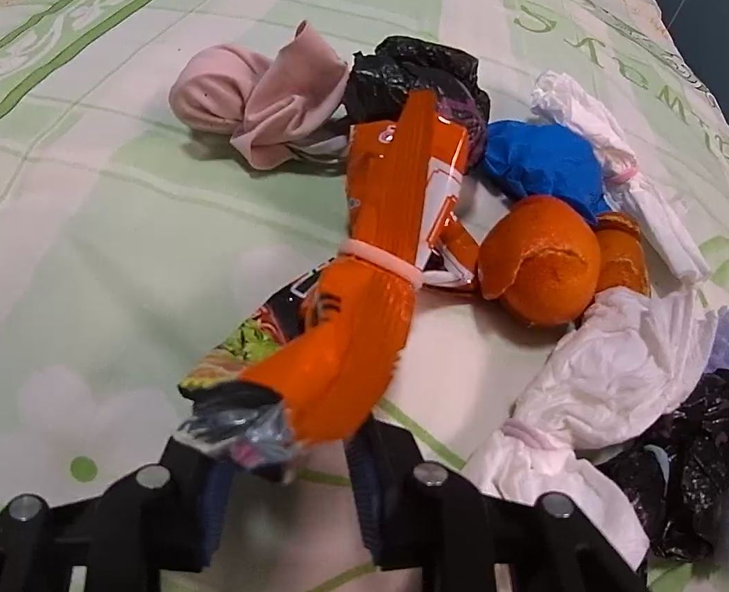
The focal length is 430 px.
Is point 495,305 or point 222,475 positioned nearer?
point 222,475

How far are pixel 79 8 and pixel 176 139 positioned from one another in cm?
21.8

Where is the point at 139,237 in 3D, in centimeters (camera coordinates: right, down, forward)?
(-8.5, -2.3, 14.7)

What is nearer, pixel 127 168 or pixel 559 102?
pixel 127 168

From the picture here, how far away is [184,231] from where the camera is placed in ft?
0.50

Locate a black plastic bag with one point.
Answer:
(407,80)

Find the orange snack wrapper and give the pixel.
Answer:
(378, 248)

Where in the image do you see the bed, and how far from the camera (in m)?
(23, 178), 0.147 m

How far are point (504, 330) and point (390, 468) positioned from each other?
95 millimetres

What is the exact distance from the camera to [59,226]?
0.14m

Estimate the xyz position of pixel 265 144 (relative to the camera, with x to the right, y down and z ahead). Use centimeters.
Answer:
(-4.0, -6.3, 16.7)

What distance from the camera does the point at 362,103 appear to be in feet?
0.49

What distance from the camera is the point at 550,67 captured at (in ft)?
0.96

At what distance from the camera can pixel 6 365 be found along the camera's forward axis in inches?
4.32

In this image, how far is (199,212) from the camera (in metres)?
0.16

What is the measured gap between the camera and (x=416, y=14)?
0.29 meters

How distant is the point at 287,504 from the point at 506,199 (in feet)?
0.54

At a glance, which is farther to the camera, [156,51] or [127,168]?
[156,51]

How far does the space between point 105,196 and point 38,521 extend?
140 mm

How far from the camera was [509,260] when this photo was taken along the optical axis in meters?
0.14
